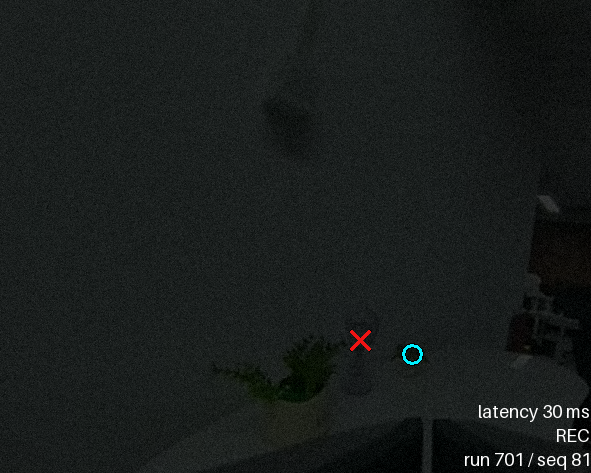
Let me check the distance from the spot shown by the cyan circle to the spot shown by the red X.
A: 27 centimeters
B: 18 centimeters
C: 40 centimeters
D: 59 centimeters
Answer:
B
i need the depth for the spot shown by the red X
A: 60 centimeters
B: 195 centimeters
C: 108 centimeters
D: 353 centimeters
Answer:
A
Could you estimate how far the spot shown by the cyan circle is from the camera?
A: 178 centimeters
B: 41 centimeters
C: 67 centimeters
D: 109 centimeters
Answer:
C
